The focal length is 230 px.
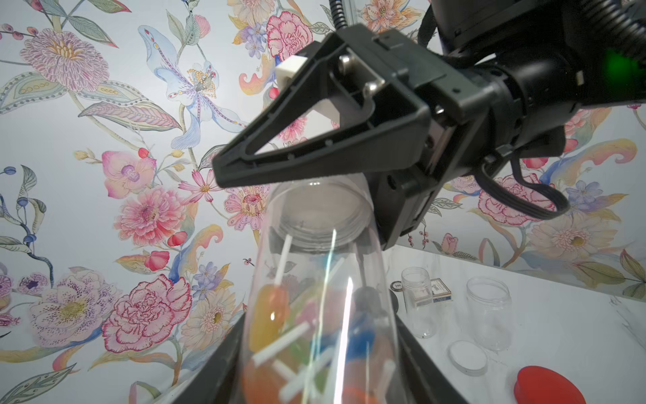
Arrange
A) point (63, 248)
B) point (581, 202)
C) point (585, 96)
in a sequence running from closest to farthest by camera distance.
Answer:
1. point (585, 96)
2. point (63, 248)
3. point (581, 202)

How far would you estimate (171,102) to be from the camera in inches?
19.63

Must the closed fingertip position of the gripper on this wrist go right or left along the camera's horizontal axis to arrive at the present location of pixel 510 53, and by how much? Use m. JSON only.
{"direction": "right", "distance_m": 0.099}

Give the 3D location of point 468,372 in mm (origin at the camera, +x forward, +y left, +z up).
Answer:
(372, -245, -270)

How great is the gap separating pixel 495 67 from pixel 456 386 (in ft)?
1.450

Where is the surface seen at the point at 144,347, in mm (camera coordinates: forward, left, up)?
(469, 365, -293)

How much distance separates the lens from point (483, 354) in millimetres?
391

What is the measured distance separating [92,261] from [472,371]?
0.694 metres

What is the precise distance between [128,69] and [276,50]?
36.4 cm

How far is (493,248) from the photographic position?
661 mm

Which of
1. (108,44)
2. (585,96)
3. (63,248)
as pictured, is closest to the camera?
(585,96)

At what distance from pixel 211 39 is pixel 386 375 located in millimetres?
691

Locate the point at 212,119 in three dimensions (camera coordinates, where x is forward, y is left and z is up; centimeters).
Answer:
(55.1, 26.1, 17.6)

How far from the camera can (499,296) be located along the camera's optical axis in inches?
15.17

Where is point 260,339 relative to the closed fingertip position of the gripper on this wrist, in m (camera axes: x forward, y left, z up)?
(-0.024, 0.019, 0.008)

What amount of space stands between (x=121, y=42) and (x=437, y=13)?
0.590 metres

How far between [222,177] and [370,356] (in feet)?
0.247

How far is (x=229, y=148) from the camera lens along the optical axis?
0.089 metres

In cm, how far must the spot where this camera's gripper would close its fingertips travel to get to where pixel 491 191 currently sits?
11.0

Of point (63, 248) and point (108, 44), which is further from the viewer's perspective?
point (108, 44)

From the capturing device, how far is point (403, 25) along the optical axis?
27.41 inches

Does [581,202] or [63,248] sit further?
[581,202]

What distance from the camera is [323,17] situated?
2.490 ft

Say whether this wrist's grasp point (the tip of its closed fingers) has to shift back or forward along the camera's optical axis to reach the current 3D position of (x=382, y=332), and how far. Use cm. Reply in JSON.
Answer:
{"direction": "back", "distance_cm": 2.1}

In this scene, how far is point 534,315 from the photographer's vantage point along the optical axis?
0.444 metres

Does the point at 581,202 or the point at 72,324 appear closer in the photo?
the point at 72,324

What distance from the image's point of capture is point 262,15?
2.064 feet
